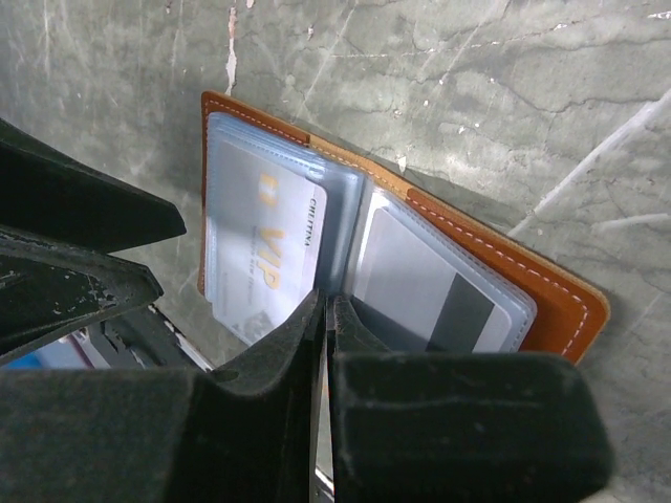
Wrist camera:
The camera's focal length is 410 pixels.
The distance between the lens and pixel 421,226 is 0.11 meters.
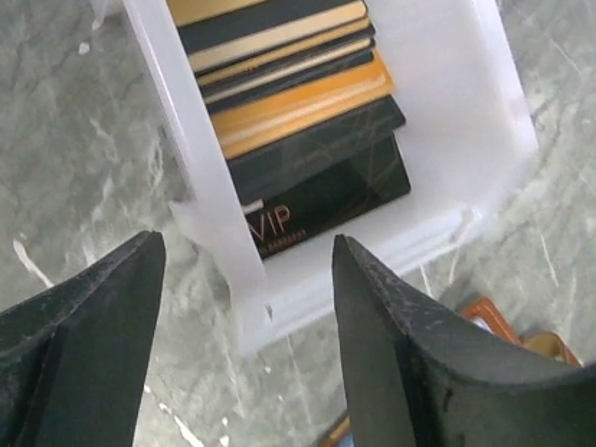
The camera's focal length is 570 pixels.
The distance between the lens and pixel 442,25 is 0.20 meters.
